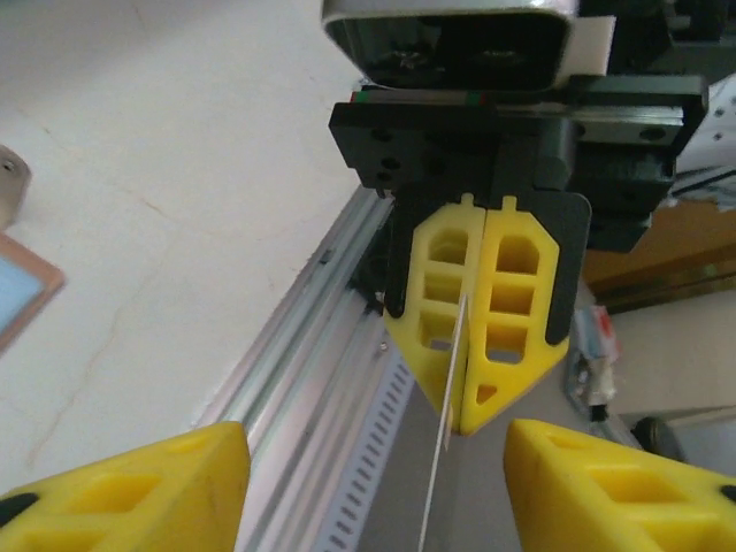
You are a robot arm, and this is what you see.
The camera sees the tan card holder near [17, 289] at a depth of 24.0 cm.
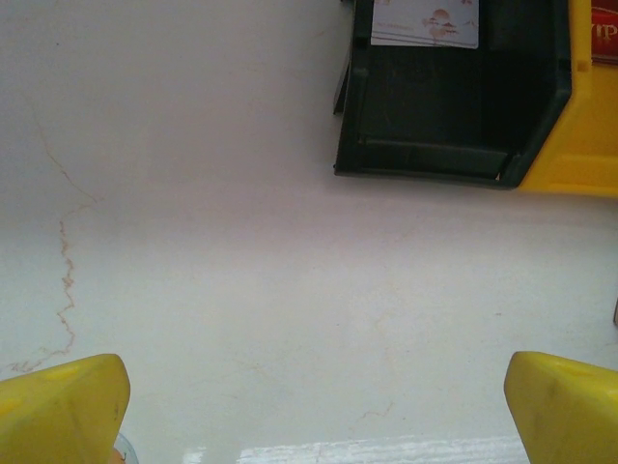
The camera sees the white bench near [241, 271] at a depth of 25.5 cm.
